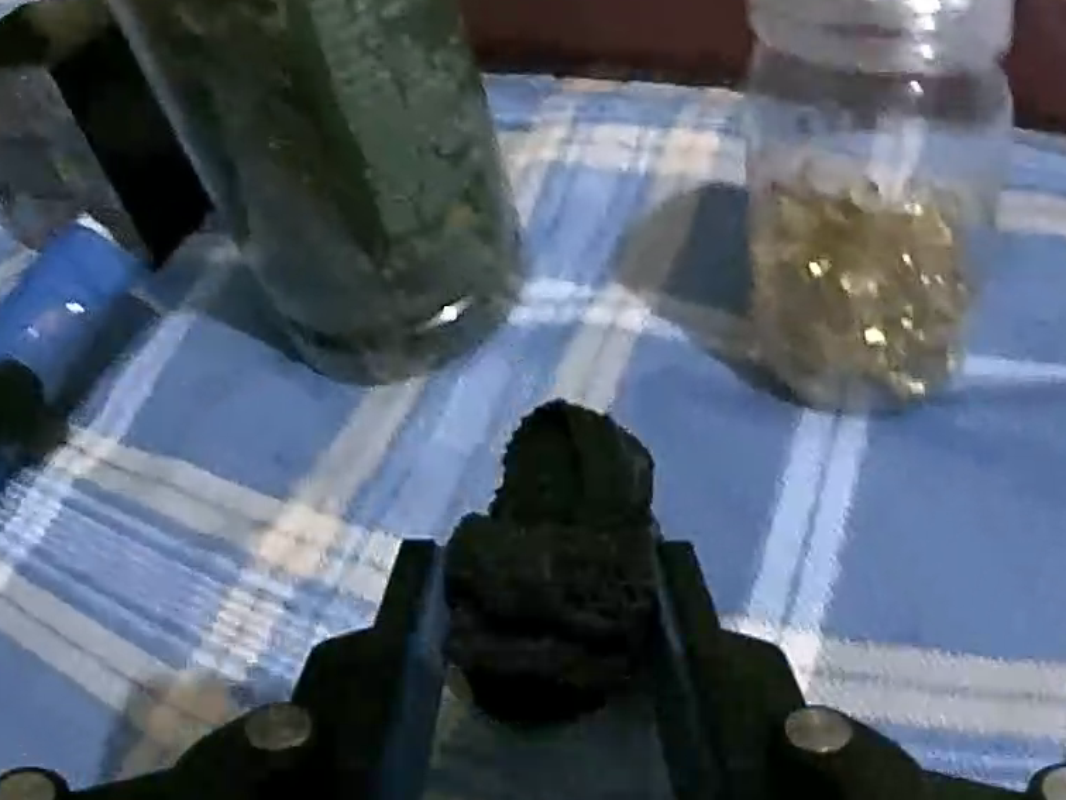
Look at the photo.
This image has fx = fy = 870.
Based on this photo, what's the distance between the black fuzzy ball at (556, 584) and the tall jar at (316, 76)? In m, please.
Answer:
~0.082 metres.
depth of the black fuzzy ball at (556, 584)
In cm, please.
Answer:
~10.8 centimetres.
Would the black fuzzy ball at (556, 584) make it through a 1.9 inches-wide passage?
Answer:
Yes.
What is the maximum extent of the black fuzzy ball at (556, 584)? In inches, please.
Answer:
~1.9 inches.
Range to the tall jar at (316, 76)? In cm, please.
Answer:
~12.4 centimetres.
